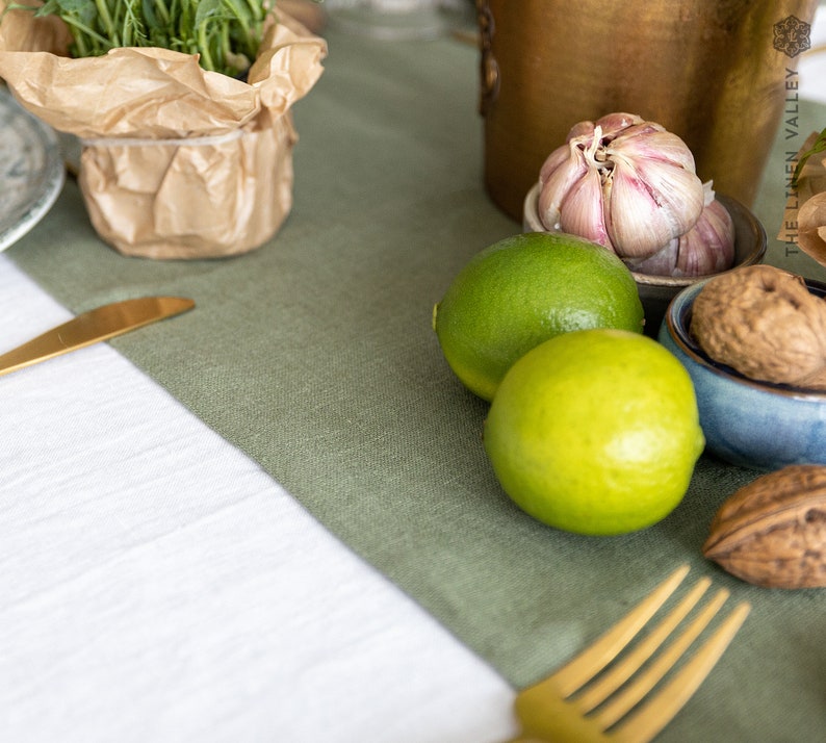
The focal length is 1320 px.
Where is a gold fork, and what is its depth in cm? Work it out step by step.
Pixel: (611, 688)
Edges: (511, 742), (746, 603)
Size in the image = √((746 - 511)² + (742 - 603)²) = 273 px
Real size ≈ 6.2 cm
Depth = focal length × real size / size in the image = 1320 × 6.2 / 273 = 30.0 cm
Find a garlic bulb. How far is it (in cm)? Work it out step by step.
Pixel: (620, 186)
Edges: (539, 176), (701, 195)
Size in the image = √((701 - 539)² + (195 - 176)²) = 163 px
Real size ≈ 4.9 cm
Depth = focal length × real size / size in the image = 1320 × 4.9 / 163 = 39.7 cm
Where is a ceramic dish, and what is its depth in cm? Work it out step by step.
Pixel: (676, 284)
Edges: (524, 230), (764, 255)
Size in the image = √((764 - 524)² + (255 - 230)²) = 241 px
Real size ≈ 7.5 cm
Depth = focal length × real size / size in the image = 1320 × 7.5 / 241 = 41.1 cm
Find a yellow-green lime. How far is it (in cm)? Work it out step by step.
Pixel: (595, 431)
Edges: (485, 441), (699, 425)
Size in the image = √((699 - 485)² + (441 - 425)²) = 215 px
Real size ≈ 5.3 cm
Depth = focal length × real size / size in the image = 1320 × 5.3 / 215 = 32.5 cm
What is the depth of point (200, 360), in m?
0.418
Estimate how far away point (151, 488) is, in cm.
35.8
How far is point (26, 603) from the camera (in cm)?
32.4
